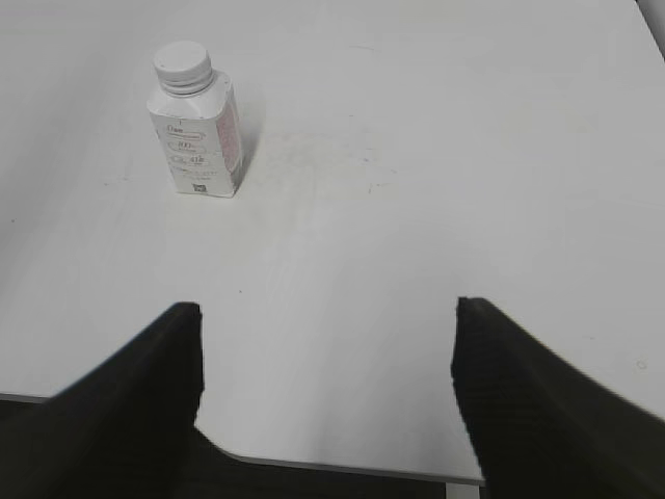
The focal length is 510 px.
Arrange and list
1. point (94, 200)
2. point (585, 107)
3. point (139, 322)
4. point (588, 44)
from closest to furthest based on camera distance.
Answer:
point (139, 322)
point (94, 200)
point (585, 107)
point (588, 44)

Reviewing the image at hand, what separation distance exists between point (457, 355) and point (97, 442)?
7.8 centimetres

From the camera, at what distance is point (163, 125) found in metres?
0.38

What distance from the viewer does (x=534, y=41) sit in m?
0.57

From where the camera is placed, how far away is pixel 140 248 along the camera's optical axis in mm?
412

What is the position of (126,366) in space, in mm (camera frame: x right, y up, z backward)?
(-36, -23, -88)

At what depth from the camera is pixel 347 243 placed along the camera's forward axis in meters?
0.41

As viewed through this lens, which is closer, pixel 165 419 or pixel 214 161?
pixel 165 419

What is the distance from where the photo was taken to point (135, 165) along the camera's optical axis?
46.8cm

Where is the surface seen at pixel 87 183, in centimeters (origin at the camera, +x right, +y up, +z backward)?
(-21.9, 4.2, -45.5)

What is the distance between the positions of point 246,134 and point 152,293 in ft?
0.60

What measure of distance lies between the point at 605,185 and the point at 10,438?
47.2 cm

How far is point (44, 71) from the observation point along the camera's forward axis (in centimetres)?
55.4

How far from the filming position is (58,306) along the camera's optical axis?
15.02 inches

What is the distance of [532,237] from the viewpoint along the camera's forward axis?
41.3cm

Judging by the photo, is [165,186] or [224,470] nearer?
[224,470]

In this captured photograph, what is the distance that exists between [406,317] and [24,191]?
34.8 cm

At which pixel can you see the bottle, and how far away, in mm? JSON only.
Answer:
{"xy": [197, 140], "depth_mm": 391}
